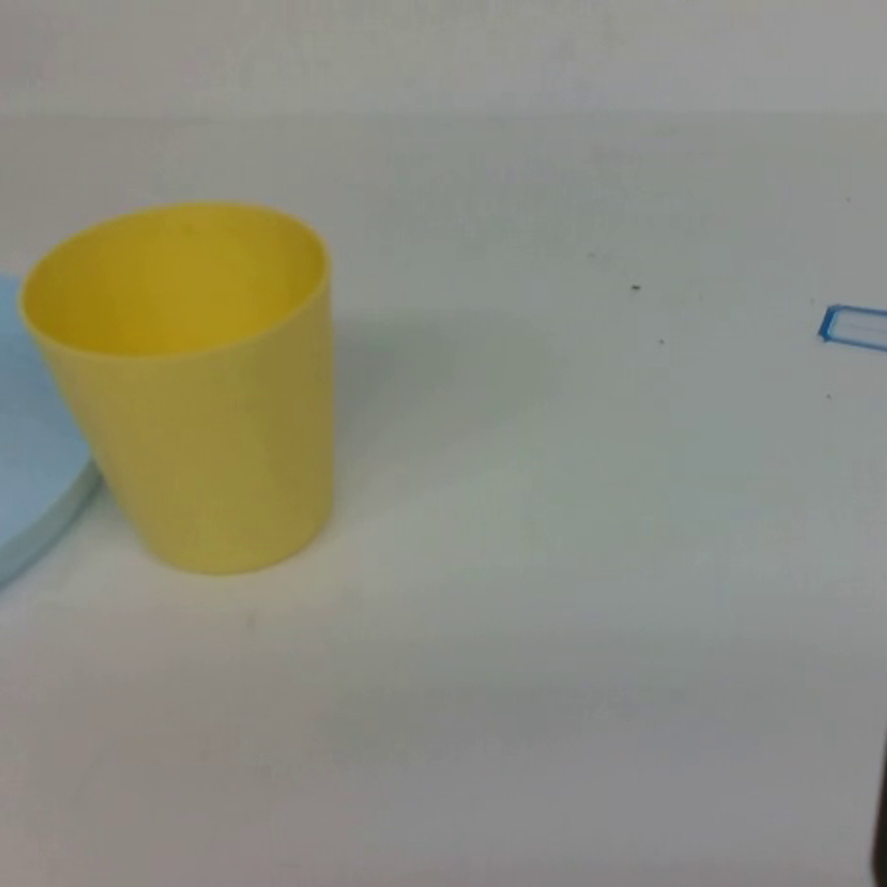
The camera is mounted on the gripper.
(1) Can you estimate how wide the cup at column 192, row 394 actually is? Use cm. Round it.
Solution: ~7 centimeters.
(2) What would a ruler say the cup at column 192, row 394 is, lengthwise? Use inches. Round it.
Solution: ~4 inches.
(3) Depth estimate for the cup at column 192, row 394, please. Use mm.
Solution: ~271 millimeters.
